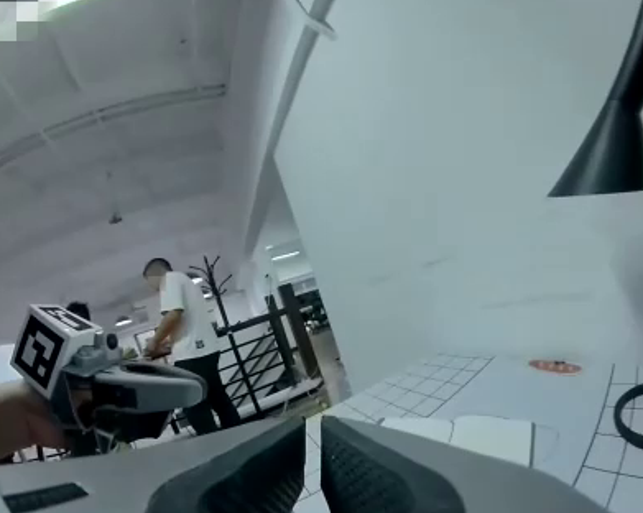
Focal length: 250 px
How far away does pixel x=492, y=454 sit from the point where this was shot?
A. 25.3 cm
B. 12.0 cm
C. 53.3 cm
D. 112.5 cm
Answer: A
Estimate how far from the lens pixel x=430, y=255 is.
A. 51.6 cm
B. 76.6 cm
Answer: B
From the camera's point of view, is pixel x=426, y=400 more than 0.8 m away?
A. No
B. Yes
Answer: A
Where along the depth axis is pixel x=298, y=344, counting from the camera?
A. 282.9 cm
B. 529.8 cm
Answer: A
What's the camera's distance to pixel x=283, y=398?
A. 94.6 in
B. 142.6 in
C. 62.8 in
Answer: A
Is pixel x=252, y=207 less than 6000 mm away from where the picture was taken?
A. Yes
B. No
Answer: A
